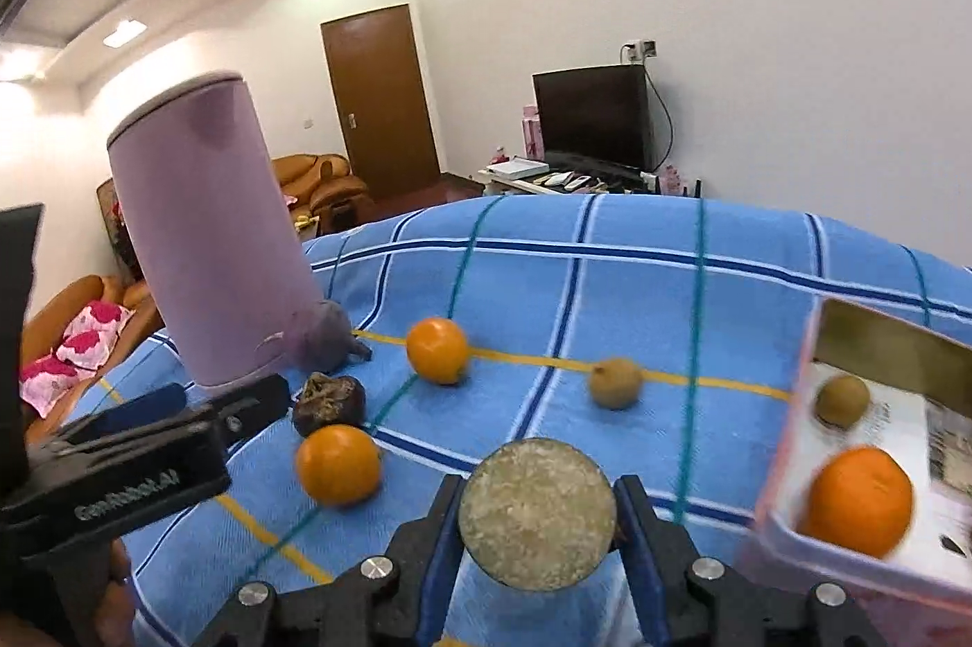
right or left: where does the orange seen at column 338, row 467 have to go to get to the small tan fruit seen at column 615, row 379? Answer in JSON.
Answer:
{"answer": "right"}
Does the width of the small tan fruit seen at column 615, row 379 fall short of 1 cm? Answer in JSON.
Answer:
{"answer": false}
Look at the small tan fruit seen at column 615, row 379: is the dark wrinkled fruit seen at column 331, row 401 to its left or its right in the photo? Answer in JSON.
Answer:
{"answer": "left"}
